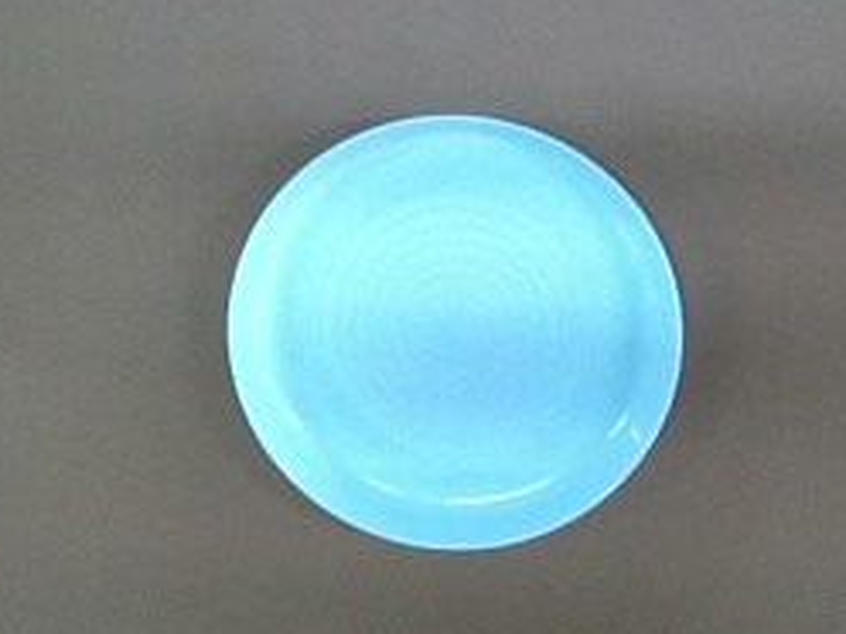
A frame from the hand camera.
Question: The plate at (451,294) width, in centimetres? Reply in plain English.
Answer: The plate at (451,294) measures 18.5 cm across.

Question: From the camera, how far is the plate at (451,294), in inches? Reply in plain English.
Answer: Looking through the camera, the plate at (451,294) is about 21.8 in away.

